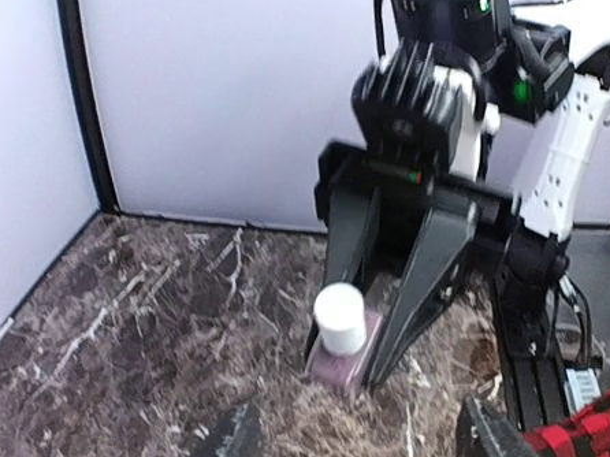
How far is the white cylindrical cap near x=338, y=309 laterally from where the fingertips are (centimeters)?
Answer:
left by 0.7 centimeters
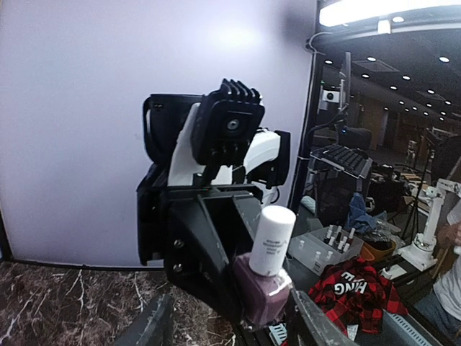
How far is the bottle near x=264, y=285 laterally from where the fingertips are (centimeters)?
Answer:
right by 1.6 centimeters
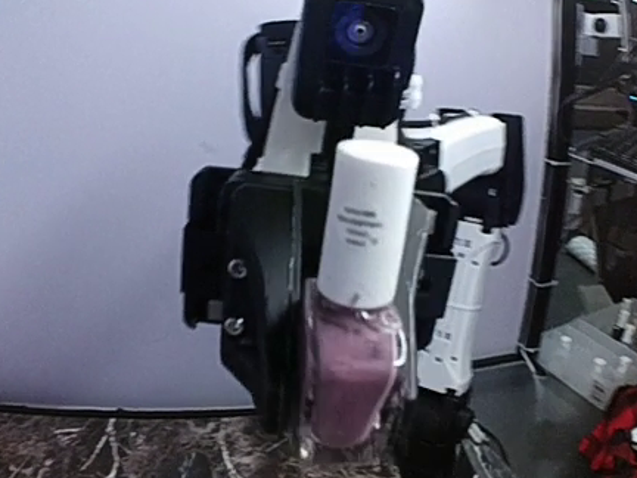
How far is the white cylindrical cap near x=375, y=171 laterally from where the fingertips are (centimeters)?
Answer:
right by 0.7 centimeters
